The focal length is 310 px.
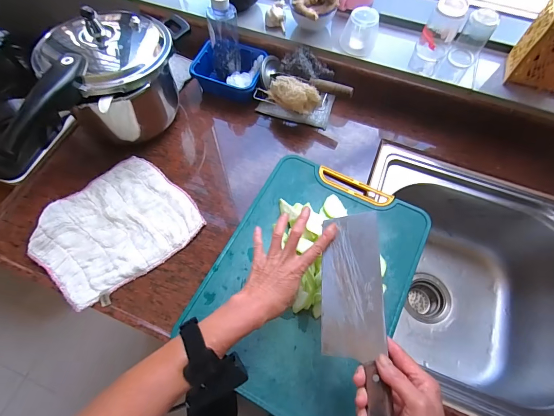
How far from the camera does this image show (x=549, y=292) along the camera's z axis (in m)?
0.62

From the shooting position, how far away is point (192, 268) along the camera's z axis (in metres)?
0.53

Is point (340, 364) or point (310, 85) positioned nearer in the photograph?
point (340, 364)

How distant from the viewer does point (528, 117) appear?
1.905 feet

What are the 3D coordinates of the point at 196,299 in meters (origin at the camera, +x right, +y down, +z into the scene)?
(-0.128, 0.145, 0.498)

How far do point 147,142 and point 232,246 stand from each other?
11.45 inches

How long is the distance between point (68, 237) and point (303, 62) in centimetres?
54.1

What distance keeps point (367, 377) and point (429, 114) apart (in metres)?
0.52

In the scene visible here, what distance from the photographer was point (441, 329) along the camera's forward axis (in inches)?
27.24

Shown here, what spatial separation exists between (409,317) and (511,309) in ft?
0.72

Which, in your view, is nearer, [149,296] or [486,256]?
[149,296]

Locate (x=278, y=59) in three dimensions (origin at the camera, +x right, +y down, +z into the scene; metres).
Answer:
(0.003, -0.319, 0.674)

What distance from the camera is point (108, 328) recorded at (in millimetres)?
1209

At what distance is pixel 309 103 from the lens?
24.24 inches

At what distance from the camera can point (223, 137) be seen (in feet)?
2.12

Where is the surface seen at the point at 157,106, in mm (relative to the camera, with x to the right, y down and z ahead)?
(-235, -199, 615)

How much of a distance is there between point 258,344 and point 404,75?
1.893 feet

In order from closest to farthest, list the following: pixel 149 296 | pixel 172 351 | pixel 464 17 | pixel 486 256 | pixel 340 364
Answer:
pixel 172 351
pixel 340 364
pixel 149 296
pixel 464 17
pixel 486 256

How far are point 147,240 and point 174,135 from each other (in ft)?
0.77

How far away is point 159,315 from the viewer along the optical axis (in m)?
0.49

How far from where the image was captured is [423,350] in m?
0.67

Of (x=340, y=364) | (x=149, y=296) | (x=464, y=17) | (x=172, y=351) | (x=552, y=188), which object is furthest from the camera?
(x=552, y=188)
